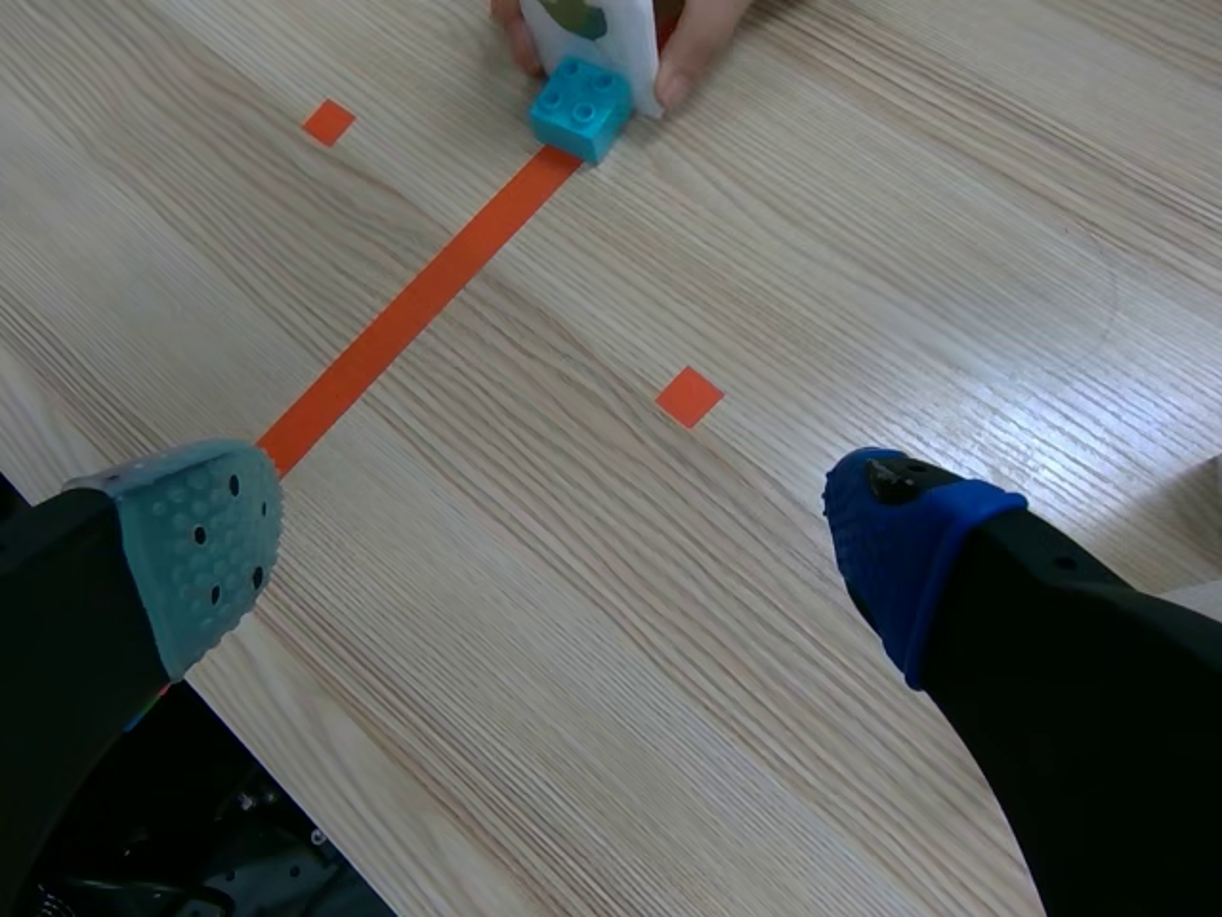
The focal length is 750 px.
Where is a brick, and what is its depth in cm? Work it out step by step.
Pixel: (577, 106)
Edges: (558, 148), (605, 67)
Apparent size = sqrt((605 - 558)^2 + (148 - 67)^2) = 94 px
Physical size: about 3.9 cm
Depth = focal length * physical size / apparent size = 750 * 3.9 / 94 = 31.1 cm
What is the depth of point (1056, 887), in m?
0.076
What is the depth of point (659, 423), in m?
0.299
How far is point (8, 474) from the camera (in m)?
0.314
